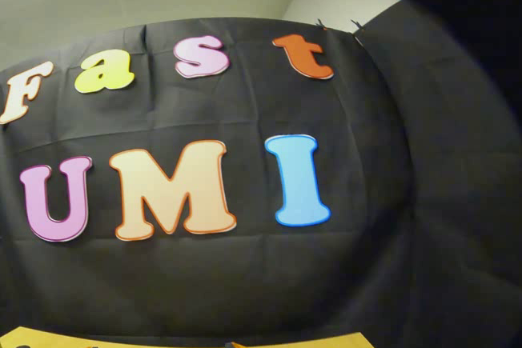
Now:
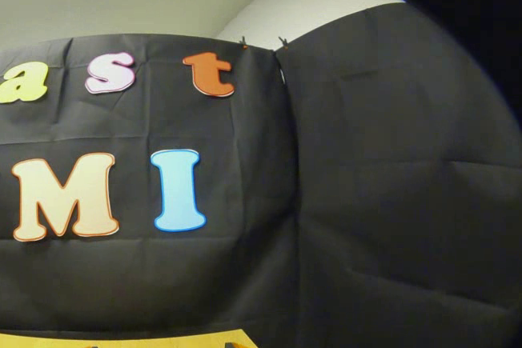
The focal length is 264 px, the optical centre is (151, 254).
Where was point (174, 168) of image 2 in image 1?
[291, 155]
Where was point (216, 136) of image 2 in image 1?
[330, 120]
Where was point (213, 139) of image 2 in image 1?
[327, 123]
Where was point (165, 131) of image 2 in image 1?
[275, 115]
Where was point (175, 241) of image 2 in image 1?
[298, 236]
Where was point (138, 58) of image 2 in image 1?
[226, 40]
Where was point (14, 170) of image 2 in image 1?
[112, 162]
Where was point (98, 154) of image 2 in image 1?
[205, 141]
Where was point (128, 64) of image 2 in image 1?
[217, 47]
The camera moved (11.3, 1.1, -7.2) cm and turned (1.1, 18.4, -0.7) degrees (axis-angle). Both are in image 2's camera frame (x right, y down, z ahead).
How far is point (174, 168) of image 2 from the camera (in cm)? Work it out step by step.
In image 1: (291, 155)
Lens distortion: too large to triangulate
Estimated depth ≈ 80.1 cm
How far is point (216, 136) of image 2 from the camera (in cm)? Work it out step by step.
In image 1: (330, 120)
Lens distortion: too large to triangulate
Estimated depth ≈ 78.8 cm
